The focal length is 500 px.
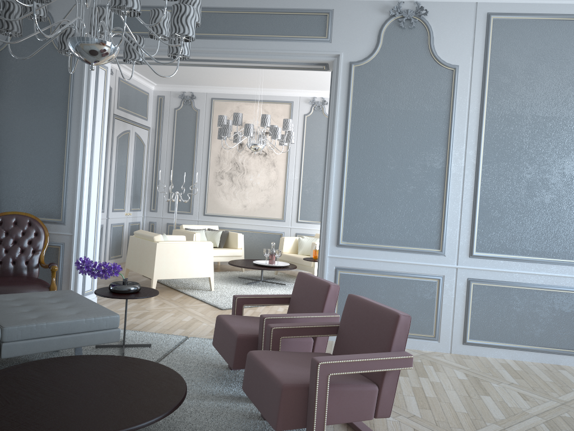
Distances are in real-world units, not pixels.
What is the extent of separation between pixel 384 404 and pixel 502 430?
0.83m

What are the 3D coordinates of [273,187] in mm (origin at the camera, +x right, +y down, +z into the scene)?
(-202, -302, 7639)

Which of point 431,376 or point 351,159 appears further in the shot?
point 351,159

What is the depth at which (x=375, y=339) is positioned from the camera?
7.25 feet

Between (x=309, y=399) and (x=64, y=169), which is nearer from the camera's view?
(x=309, y=399)

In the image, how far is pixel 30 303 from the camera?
2932 millimetres

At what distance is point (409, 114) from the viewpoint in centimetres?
381

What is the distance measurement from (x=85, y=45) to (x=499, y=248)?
310cm

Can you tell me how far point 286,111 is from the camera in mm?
7607

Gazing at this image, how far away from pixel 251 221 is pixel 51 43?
4.11m

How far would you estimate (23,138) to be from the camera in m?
4.24

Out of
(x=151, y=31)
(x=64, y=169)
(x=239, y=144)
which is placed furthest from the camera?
(x=239, y=144)

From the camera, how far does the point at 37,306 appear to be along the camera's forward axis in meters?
2.87

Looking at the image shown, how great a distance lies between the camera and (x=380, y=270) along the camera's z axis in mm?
3853

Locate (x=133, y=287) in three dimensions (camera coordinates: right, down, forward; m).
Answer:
(-1.01, 0.53, 3.27)

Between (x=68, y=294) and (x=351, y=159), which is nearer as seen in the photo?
(x=68, y=294)

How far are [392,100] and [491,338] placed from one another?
1953 millimetres

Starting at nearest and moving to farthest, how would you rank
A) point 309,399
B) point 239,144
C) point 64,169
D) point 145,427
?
point 309,399
point 145,427
point 64,169
point 239,144

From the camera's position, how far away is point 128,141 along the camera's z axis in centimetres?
716

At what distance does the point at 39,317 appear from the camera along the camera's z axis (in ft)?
8.70

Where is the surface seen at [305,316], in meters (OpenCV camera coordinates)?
(0.10, 0.59, 2.67)

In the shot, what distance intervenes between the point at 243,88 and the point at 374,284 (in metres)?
4.67

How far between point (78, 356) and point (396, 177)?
2.52 metres
